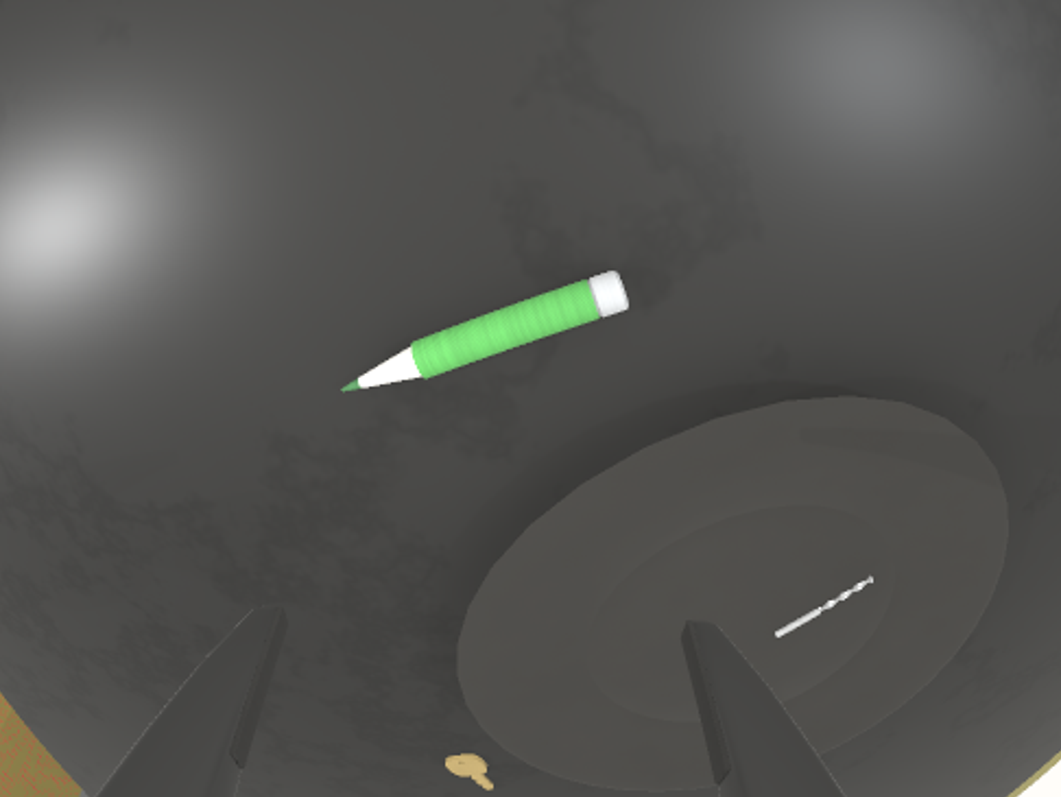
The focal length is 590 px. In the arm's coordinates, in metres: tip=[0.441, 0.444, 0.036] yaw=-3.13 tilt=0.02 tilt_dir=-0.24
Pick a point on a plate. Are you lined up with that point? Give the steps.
Plate: pixel (743, 566)
Spot straight below the gripper: (499, 385)
Error right in the image ≈ 0.103 m
Error up in the image ≈ -0.075 m
Image right, in the arm's axes = (cos(yaw), sin(yaw)) = (cos(-3.13), sin(-3.13)) = (-1.000, -0.012)
Image up, in the arm's axes = (-sin(yaw), cos(yaw)) = (0.012, -1.000)
Move = error right × image right + error up × image up = 0.103 × (-1.000, -0.012) + (-0.075) × (0.012, -1.000) = (-0.104, 0.074) m
Goal = tip + move = (0.441, 0.444) + (-0.104, 0.074) = (0.337, 0.518) m
Length of the move = √((-0.104)² + 0.074²) = 0.128 m
Lined up (within 0.02 m)? 0.128 ≥ 0.02, so no
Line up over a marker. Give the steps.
Marker: pixel (503, 330)
Spot straight below the gripper: (499, 385)
Error right in the image ≈ 0.000 m
Error up in the image ≈ 0.024 m
Image right, in the arm's axes = (cos(yaw), sin(yaw)) = (cos(-3.13), sin(-3.13)) = (-1.000, -0.012)
Image up, in the arm's axes = (-sin(yaw), cos(yaw)) = (0.012, -1.000)
Move = error right × image right + error up × image up = 0.000 × (-1.000, -0.012) + 0.024 × (0.012, -1.000) = (0.000, -0.024) m
Goal = tip + move = (0.441, 0.444) + (0.000, -0.024) = (0.441, 0.420) m
Length of the move = √(0.000² + (-0.024)²) = 0.024 m
Lined up to begin with (within 0.02 m)? 0.024 ≥ 0.02, so no
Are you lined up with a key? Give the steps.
Key: pixel (470, 767)
Spot straight below the gripper: (499, 385)
Error right in the image ≈ -0.009 m
Error up in the image ≈ -0.257 m
Image right, in the arm's axes = (cos(yaw), sin(yaw)) = (cos(-3.13), sin(-3.13)) = (-1.000, -0.012)
Image up, in the arm's axes = (-sin(yaw), cos(yaw)) = (0.012, -1.000)
Move = error right × image right + error up × image up = -0.009 × (-1.000, -0.012) + (-0.257) × (0.012, -1.000) = (0.006, 0.257) m
Goal = tip + move = (0.441, 0.444) + (0.006, 0.257) = (0.447, 0.701) m
Length of the move = √(0.006² + 0.257²) = 0.257 m
Lined up (within 0.02 m)? 0.257 ≥ 0.02, so no
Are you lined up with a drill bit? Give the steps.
Drill bit: pixel (819, 610)
Spot straight below the gripper: (499, 385)
Error right in the image ≈ 0.153 m
Error up in the image ≈ -0.102 m
Image right, in the arm's axes = (cos(yaw), sin(yaw)) = (cos(-3.13), sin(-3.13)) = (-1.000, -0.012)
Image up, in the arm's axes = (-sin(yaw), cos(yaw)) = (0.012, -1.000)
Move = error right × image right + error up × image up = 0.153 × (-1.000, -0.012) + (-0.102) × (0.012, -1.000) = (-0.154, 0.100) m
Goal = tip + move = (0.441, 0.444) + (-0.154, 0.100) = (0.287, 0.544) m
Length of the move = √((-0.154)² + 0.100²) = 0.184 m
Lined up (within 0.02 m)? 0.184 ≥ 0.02, so no
